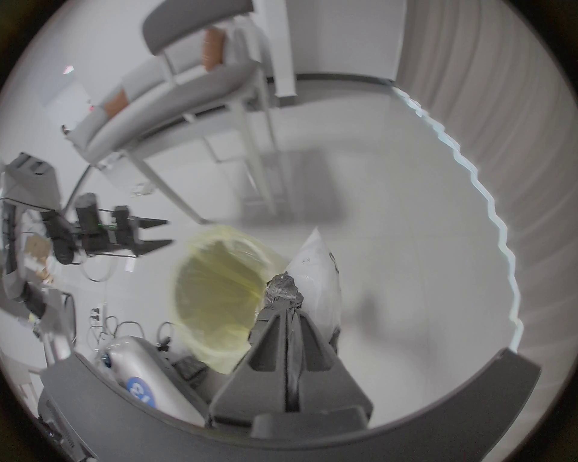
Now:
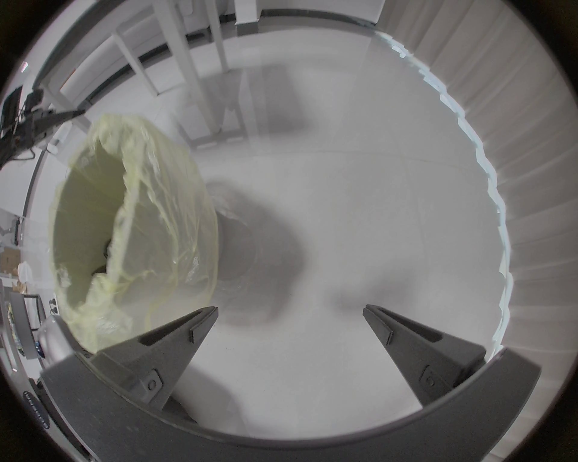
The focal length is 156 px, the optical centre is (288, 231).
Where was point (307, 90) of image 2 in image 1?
[341, 179]
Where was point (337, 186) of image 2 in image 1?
[360, 265]
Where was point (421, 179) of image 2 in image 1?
[426, 252]
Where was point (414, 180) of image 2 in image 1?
[420, 255]
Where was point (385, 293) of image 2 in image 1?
[390, 341]
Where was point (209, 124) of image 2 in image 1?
[271, 211]
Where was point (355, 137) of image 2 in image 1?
[376, 223]
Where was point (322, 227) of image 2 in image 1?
[348, 295]
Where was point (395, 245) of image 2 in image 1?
[400, 307]
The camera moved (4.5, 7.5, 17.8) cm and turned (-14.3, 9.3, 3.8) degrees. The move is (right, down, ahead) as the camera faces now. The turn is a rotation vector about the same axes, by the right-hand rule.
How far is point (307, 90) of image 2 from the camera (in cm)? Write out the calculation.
Same point in image 1: (341, 179)
Lens distortion: too large to triangulate
Estimated depth: about 39.7 cm
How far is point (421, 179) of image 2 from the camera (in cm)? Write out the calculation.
Same point in image 1: (426, 252)
Lens distortion: too large to triangulate
Estimated depth: about 35.5 cm
